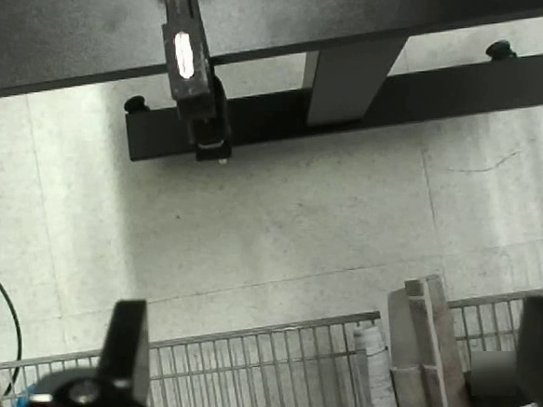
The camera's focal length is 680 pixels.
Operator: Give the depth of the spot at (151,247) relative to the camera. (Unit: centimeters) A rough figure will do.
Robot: 111
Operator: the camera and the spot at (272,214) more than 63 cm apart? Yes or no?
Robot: yes
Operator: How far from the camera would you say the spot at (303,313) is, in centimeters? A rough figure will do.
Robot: 109
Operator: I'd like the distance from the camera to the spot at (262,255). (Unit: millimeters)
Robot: 1097
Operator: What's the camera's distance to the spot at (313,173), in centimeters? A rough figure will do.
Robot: 110
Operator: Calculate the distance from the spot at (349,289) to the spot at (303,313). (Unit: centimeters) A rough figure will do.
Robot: 8
